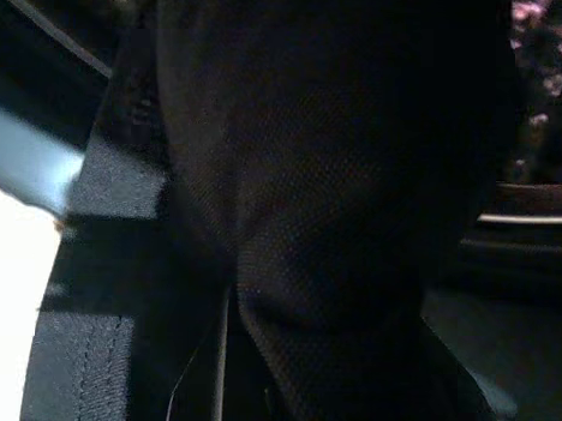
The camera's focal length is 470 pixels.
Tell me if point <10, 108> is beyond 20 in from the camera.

No.

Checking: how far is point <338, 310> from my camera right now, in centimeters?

About 7.5 cm from the camera.

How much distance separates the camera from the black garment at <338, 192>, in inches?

Roughly 2.9 in.

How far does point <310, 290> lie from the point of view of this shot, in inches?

It's 2.9 in away.

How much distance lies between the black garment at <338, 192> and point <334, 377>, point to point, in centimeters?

I'd say 2.9 cm.

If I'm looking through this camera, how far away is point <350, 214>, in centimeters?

I'd estimate 7.4 cm.

